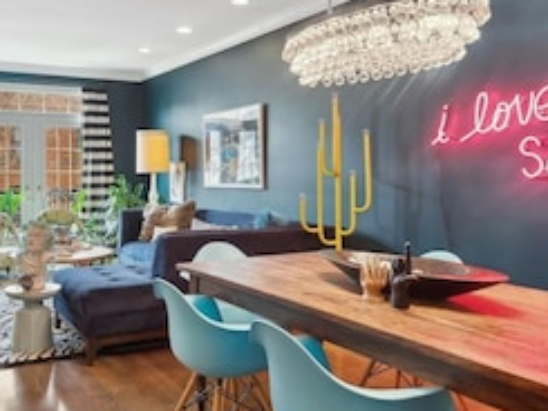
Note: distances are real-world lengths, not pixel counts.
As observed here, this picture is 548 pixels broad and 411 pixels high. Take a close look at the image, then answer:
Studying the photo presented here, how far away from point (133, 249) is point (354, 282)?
3484 millimetres

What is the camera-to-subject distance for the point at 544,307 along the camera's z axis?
207 cm

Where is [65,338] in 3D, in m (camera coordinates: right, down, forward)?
(-1.52, 0.96, 3.85)

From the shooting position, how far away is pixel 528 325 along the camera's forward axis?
5.94 feet

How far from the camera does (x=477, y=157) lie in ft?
11.5

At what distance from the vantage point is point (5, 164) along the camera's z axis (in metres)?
6.90

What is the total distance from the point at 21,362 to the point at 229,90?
3.57m

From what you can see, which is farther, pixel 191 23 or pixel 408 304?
pixel 191 23

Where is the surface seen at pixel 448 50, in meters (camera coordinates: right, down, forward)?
(0.70, -0.65, 2.38)

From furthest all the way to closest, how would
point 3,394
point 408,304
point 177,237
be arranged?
1. point 177,237
2. point 3,394
3. point 408,304

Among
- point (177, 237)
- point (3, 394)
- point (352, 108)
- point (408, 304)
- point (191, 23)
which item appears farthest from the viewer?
point (191, 23)

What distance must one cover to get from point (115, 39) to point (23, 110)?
87.0 inches

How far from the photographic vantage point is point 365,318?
182cm

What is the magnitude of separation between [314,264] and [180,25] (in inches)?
133

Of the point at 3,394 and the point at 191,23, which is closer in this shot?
the point at 3,394

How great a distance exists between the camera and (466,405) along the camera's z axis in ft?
10.1

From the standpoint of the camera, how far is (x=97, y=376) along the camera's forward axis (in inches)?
127

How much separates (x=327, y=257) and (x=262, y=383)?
37.2 inches

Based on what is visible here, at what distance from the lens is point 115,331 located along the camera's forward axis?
354 centimetres

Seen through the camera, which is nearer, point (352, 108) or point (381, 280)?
point (381, 280)

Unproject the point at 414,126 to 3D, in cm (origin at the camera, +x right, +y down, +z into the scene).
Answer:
(93, -55, 390)

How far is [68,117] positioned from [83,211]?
1335 mm

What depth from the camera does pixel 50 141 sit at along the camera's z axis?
7.23m
